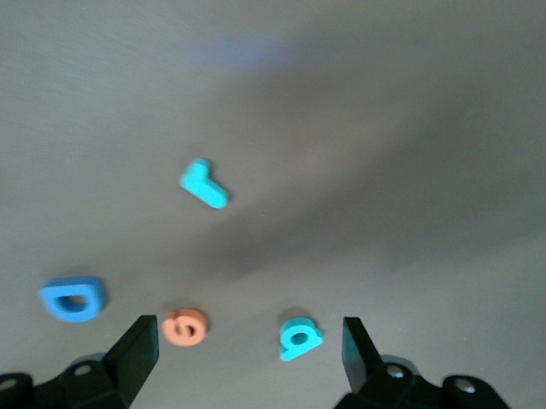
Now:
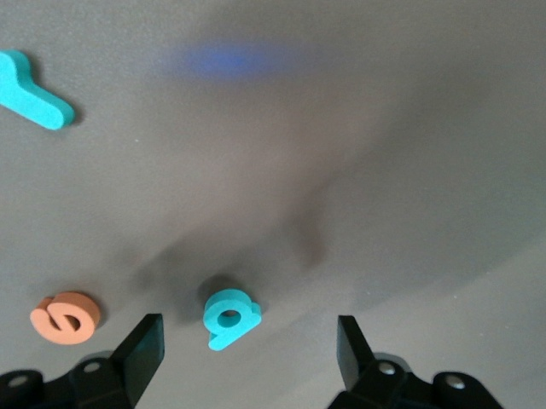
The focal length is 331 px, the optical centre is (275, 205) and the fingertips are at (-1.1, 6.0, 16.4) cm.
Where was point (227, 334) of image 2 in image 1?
[296, 349]
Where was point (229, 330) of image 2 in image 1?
[298, 346]
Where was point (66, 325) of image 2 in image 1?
[186, 332]
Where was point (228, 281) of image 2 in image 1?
[300, 311]
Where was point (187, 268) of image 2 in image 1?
[274, 300]
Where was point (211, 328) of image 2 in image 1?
[285, 344]
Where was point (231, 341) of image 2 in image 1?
[298, 354]
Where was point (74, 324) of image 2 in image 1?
[191, 332]
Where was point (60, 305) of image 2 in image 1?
[185, 318]
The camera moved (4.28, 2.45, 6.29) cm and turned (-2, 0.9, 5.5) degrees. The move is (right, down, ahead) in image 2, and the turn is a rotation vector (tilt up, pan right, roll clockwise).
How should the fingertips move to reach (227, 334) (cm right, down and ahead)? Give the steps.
Match in image 1: (296, 349)
Lens distortion: small
Corrected for the turn = (296, 349) rotated by (2, -0.9, -5.5) degrees = (303, 333)
Shift in x = 303 - 227 = 76 px
Pixels from centre = 303 - 275 = 28 px
Depth = (focal length * move right - pixels from centre * move ahead) / shift = (331 * 4.28 - 28 * 6.29) / 76 = (1416.68 - 176.12) / 76 = 1240.56 / 76 = 16.3 cm
Right of the camera = (x - centre x) * depth / focal length = (227 - 275) * 16.3 / 331 = -2.4 cm
Down from the camera = (y - centre y) * depth / focal length = (334 - 205) * 16.3 / 331 = 6.4 cm
From the fingertips = (right, down, depth) - fingertips = (-2.4, 6.4, 16.3) - (-1.1, 6.0, 16.4) = (-1.3, 0.4, -0.1) cm
Between the fingers? yes
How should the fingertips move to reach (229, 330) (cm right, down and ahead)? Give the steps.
Match in image 1: (298, 346)
Lens distortion: small
Corrected for the turn = (298, 346) rotated by (2, -0.9, -5.5) degrees = (305, 330)
Shift in x = 305 - 229 = 76 px
Pixels from centre = 305 - 275 = 30 px
Depth = (focal length * move right - pixels from centre * move ahead) / shift = (331 * 4.28 - 30 * 6.29) / 76 = (1416.68 - 188.7) / 76 = 1227.98 / 76 = 16.2 cm
Right of the camera = (x - centre x) * depth / focal length = (229 - 275) * 16.2 / 331 = -2.3 cm
Down from the camera = (y - centre y) * depth / focal length = (330 - 205) * 16.2 / 331 = 6.1 cm
From the fingertips = (right, down, depth) - fingertips = (-2.3, 6.1, 16.2) - (-1.1, 6.0, 16.4) = (-1.2, 0.1, -0.2) cm
Between the fingers? yes
